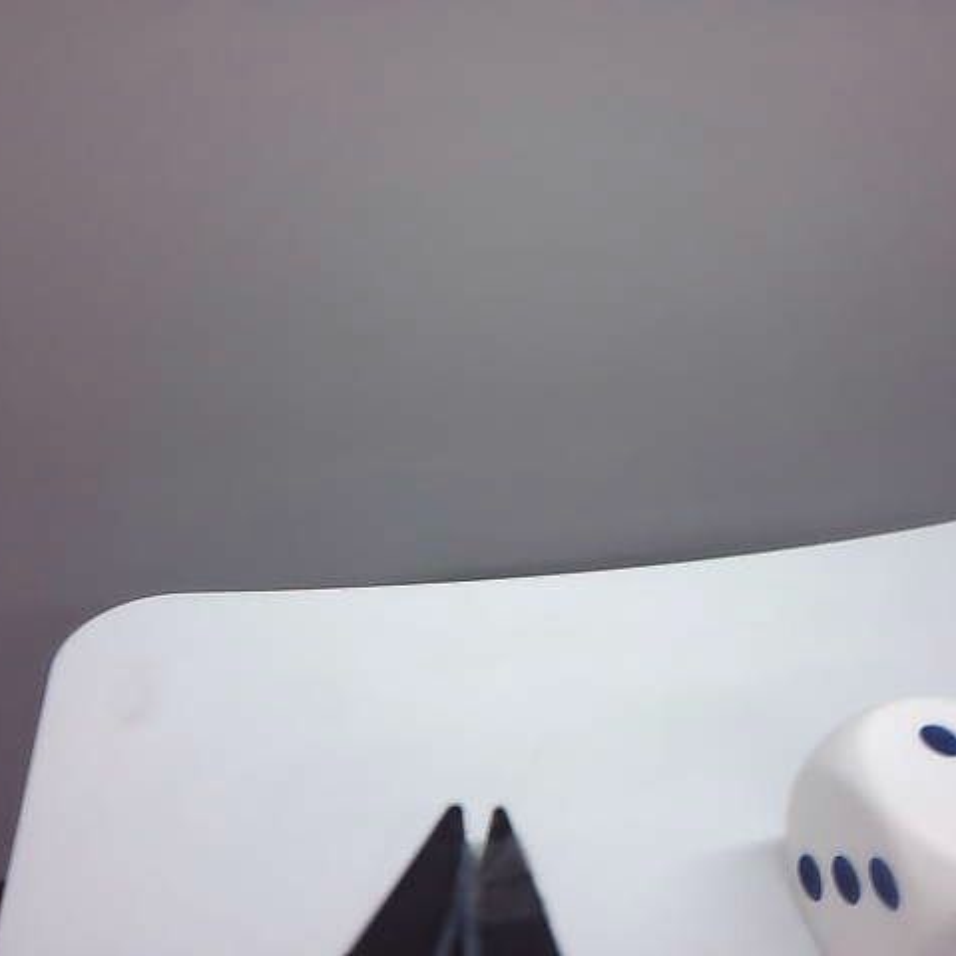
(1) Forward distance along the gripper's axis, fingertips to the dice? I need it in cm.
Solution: 13.3 cm
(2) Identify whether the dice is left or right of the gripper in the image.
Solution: Right
